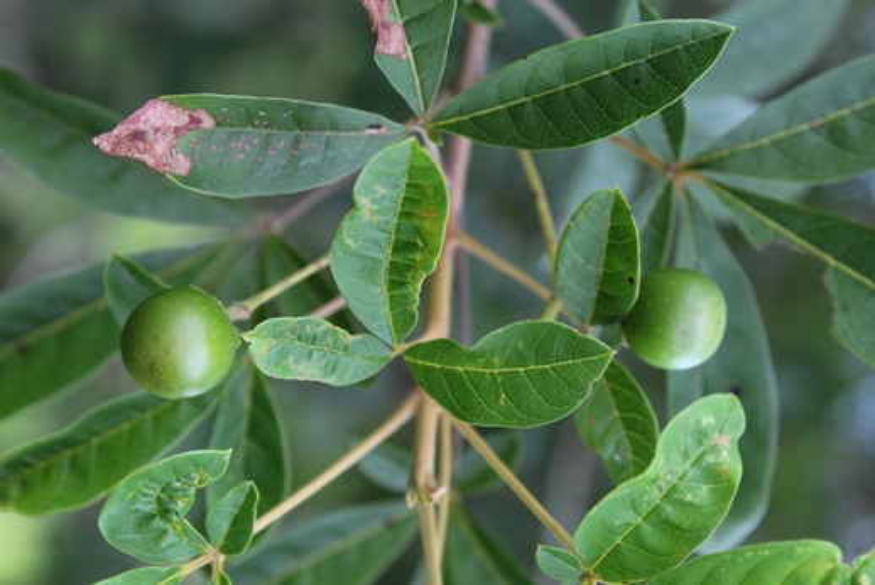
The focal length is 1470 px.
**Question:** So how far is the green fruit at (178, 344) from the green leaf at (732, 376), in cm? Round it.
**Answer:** 13

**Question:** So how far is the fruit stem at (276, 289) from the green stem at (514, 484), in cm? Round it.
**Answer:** 6

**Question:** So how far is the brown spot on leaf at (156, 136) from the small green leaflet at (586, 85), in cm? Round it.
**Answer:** 7

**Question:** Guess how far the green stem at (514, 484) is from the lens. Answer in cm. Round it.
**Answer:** 27

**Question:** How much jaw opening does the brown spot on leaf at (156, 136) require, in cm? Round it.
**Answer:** 1

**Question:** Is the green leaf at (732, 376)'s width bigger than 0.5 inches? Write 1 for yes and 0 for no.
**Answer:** 1

